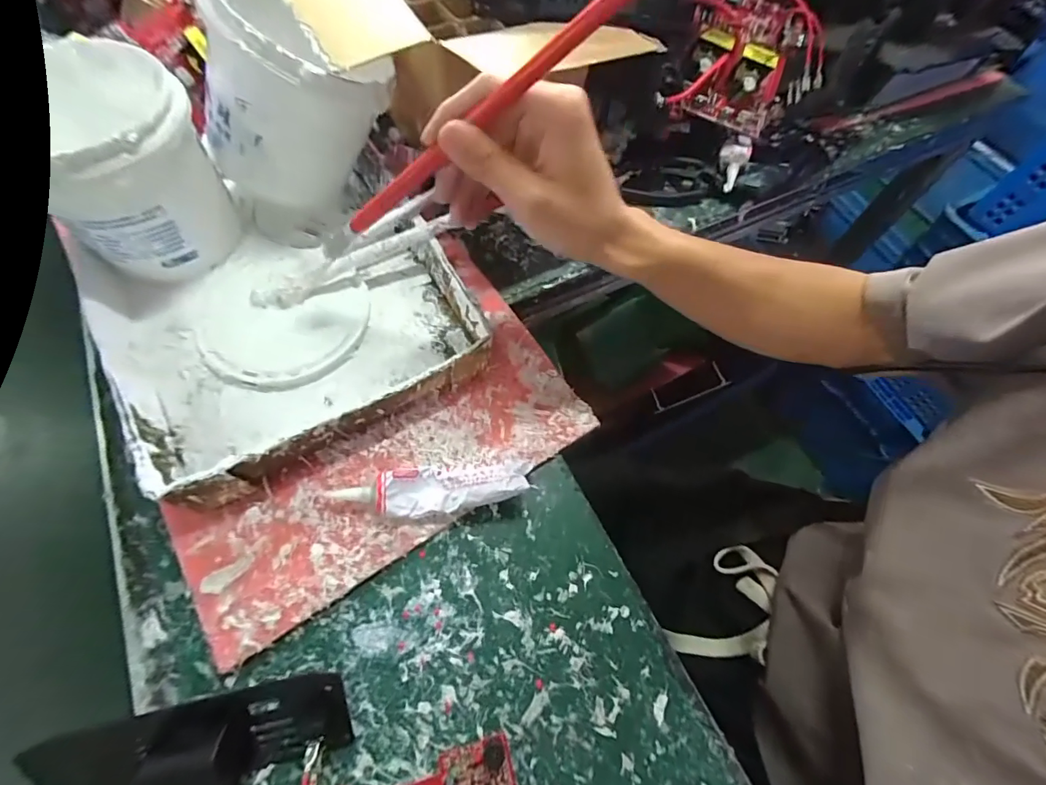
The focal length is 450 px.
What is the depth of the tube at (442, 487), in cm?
29.8
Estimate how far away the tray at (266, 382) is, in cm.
33.9
